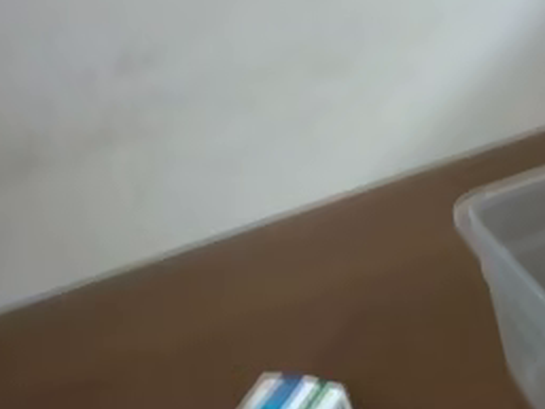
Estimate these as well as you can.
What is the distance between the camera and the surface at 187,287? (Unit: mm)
564 millimeters

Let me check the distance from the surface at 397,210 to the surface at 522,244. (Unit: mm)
240 millimeters

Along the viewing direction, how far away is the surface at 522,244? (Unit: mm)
334 millimeters

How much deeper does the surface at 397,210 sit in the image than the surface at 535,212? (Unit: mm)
243 millimeters

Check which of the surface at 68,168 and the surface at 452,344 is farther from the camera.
The surface at 68,168

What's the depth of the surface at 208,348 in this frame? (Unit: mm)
469 millimeters

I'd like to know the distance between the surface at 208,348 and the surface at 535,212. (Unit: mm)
240 millimeters

